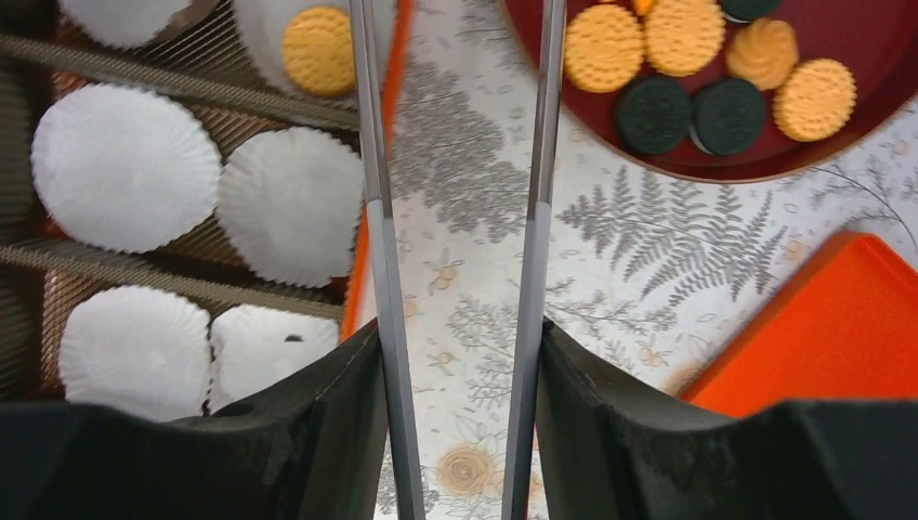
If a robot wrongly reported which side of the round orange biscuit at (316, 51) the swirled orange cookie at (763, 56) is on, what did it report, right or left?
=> Left
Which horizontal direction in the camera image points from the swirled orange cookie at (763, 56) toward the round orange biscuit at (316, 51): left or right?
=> Left
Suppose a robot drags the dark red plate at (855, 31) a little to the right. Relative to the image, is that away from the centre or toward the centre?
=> Away from the centre
